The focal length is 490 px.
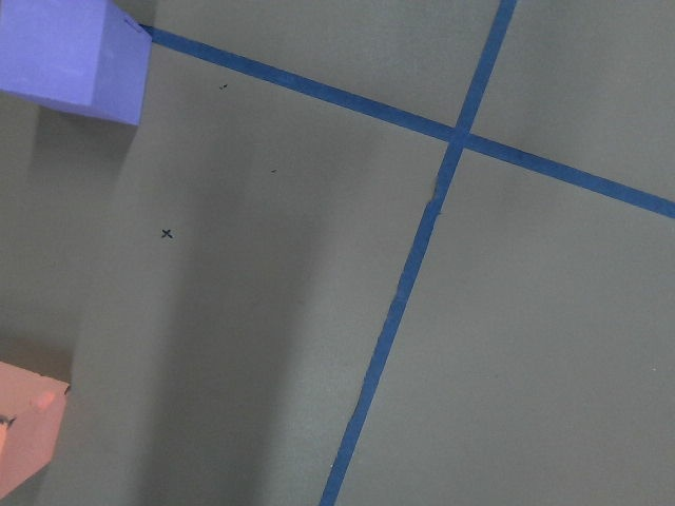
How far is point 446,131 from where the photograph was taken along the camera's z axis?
0.32 m

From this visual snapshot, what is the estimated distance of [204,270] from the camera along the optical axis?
33.6 centimetres

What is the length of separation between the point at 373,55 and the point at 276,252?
146mm

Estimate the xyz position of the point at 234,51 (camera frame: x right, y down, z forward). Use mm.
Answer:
(-69, -133, 324)

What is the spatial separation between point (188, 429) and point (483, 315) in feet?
0.73

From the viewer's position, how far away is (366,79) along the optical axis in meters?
0.32

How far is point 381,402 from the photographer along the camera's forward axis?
34.0cm

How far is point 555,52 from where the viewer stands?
1.042 feet

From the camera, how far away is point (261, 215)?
0.33 m

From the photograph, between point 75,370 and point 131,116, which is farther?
point 75,370

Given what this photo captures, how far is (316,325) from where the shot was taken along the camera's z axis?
337 millimetres

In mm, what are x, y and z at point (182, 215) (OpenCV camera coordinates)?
(-106, -24, 334)

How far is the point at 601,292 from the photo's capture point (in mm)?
329

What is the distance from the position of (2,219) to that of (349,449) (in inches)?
11.46

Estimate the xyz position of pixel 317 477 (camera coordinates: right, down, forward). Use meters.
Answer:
(-0.014, 0.160, 0.345)

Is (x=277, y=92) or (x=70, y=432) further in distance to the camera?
(x=70, y=432)

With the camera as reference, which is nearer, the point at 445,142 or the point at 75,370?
the point at 445,142

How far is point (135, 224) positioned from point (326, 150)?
0.462ft

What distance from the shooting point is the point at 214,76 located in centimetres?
32.6

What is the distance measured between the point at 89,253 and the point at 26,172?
7.0cm

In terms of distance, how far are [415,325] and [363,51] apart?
18.7 centimetres
